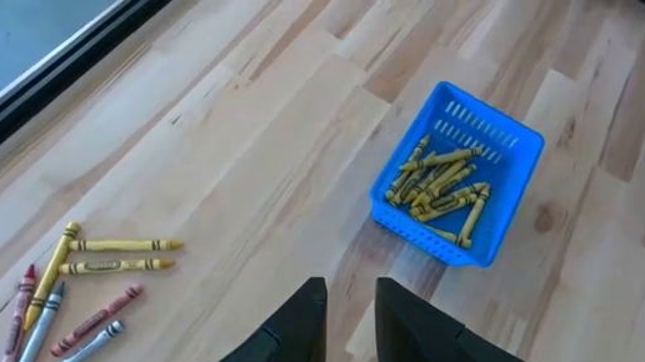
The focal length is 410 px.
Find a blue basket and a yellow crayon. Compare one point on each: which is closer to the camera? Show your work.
Blue basket: at (465, 124), depth: about 40.4 cm
Yellow crayon: at (70, 231), depth: about 34.3 cm
Depths: 34.3 < 40.4
Closer to the camera: yellow crayon
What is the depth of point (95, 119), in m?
0.392
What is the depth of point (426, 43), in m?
0.483
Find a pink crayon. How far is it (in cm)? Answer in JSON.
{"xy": [68, 342], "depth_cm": 31.5}
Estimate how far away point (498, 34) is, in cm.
50.3
